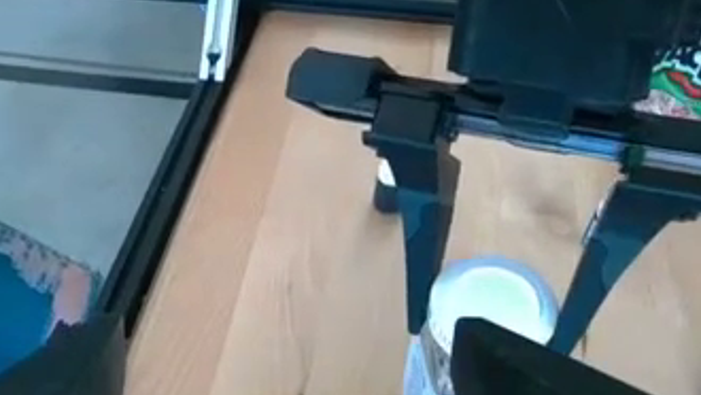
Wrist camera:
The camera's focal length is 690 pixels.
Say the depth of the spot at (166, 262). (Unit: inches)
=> 15.6 in
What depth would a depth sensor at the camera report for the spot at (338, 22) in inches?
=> 23.1 in
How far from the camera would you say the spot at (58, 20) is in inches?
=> 81.8 in
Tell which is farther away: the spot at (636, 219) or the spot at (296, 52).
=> the spot at (296, 52)
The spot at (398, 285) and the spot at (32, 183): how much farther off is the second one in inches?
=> 45.8 in
